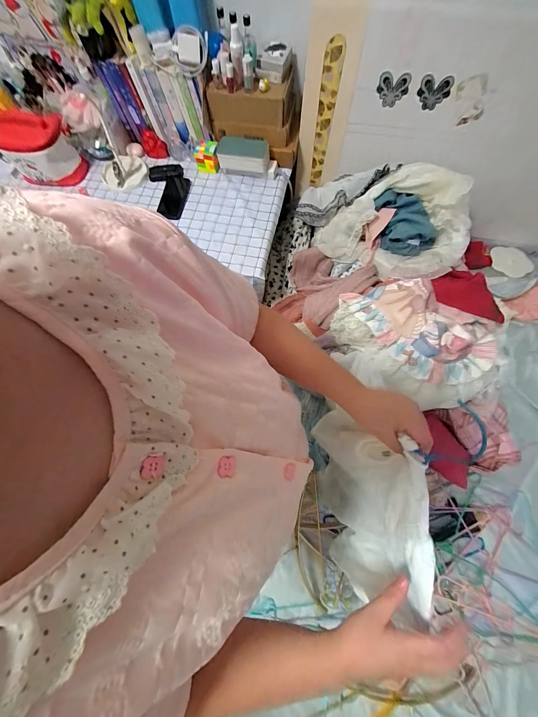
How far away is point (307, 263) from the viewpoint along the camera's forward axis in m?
0.89

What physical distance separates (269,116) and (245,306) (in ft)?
2.43

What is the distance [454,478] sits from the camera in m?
0.64

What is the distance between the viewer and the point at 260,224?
2.624 ft

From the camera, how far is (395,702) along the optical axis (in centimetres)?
61.8

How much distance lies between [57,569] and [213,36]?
105.2 cm

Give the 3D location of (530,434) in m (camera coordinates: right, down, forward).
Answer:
(0.812, 0.237, 0.828)

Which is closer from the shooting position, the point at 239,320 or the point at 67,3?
the point at 239,320

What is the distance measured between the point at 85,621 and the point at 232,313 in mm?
260

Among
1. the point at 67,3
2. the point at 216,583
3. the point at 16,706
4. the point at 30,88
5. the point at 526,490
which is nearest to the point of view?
the point at 16,706

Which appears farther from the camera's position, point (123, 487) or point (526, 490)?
point (526, 490)

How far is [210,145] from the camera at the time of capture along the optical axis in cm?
80.6

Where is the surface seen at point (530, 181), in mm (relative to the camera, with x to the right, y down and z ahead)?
(818, -552, 834)

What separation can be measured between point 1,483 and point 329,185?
3.042ft

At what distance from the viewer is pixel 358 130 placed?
79.7 centimetres

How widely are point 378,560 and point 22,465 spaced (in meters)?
0.54

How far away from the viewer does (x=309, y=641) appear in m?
0.30

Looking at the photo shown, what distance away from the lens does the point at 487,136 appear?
739 mm

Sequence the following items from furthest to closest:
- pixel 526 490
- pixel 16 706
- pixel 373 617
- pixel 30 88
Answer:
pixel 30 88, pixel 526 490, pixel 373 617, pixel 16 706

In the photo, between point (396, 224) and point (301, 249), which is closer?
point (396, 224)

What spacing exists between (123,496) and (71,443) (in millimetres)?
47

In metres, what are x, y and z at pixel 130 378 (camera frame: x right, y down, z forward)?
(-0.092, 0.013, 0.176)

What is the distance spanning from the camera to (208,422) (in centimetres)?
21.6
